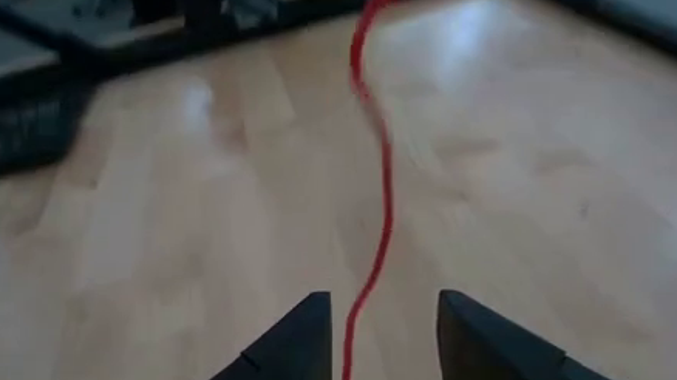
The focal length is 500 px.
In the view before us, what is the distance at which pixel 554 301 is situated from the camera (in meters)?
0.244

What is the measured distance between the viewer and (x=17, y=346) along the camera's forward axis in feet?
0.924

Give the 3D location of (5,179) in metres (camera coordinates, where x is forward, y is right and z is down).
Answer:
(0.450, -0.301, -0.009)

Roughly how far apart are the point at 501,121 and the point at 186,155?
25.6 centimetres

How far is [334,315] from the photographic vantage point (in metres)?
0.260

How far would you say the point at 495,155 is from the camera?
1.146 ft

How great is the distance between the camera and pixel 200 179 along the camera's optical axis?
0.391 metres

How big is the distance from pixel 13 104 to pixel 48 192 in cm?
21.1

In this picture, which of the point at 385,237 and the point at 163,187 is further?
the point at 163,187

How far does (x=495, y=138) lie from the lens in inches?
14.44

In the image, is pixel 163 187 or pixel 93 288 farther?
pixel 163 187

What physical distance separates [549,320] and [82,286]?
0.275 metres

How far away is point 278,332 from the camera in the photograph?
3.19 inches

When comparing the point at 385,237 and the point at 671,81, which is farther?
the point at 671,81

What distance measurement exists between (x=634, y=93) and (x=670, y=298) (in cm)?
20.4

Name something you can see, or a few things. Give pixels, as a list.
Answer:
- strand (387,210)

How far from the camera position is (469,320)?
86 millimetres

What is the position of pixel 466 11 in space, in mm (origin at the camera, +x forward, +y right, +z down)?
(575, 142, -199)
